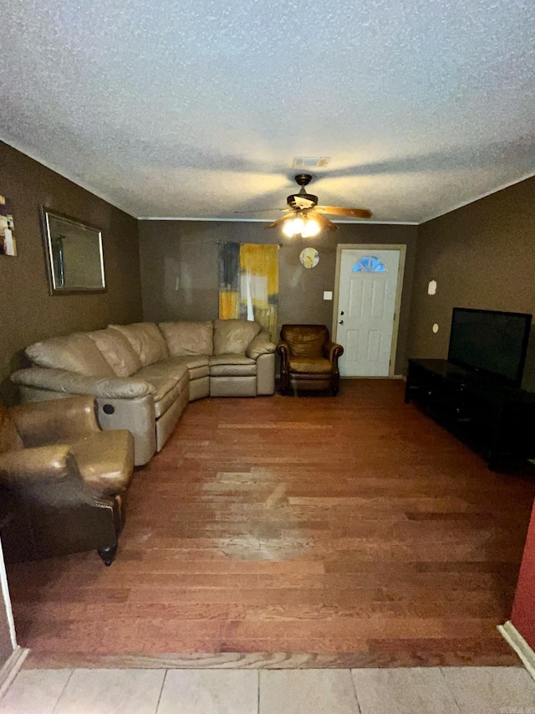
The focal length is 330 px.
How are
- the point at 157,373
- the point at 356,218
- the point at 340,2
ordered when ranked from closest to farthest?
the point at 340,2
the point at 157,373
the point at 356,218

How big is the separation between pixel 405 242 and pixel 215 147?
11.7ft

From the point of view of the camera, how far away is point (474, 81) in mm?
1586

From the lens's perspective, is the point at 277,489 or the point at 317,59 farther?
the point at 277,489

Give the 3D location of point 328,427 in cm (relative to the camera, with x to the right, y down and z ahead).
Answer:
(63, 73, 343)

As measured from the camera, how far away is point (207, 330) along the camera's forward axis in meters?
4.75

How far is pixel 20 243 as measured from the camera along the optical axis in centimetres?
248

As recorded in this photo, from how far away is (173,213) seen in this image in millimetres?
4527

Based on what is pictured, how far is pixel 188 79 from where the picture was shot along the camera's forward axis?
160 cm

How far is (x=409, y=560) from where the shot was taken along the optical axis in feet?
5.80

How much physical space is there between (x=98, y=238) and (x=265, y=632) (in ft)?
12.7

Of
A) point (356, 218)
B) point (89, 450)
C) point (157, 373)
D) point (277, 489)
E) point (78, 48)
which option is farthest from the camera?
point (356, 218)

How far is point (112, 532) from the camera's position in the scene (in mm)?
1656

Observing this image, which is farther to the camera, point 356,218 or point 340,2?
point 356,218

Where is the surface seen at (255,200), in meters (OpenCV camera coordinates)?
(-0.14, -1.79, 3.79)

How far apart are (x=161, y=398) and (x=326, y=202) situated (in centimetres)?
285

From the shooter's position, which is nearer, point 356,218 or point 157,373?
point 157,373

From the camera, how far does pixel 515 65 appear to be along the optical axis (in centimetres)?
147

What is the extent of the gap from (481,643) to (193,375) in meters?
3.37

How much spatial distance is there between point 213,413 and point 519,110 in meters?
3.44

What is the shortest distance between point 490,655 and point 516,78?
99.7 inches

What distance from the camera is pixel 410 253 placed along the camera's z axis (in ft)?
16.3

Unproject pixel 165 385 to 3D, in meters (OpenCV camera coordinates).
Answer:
(-0.93, 0.26, 3.04)
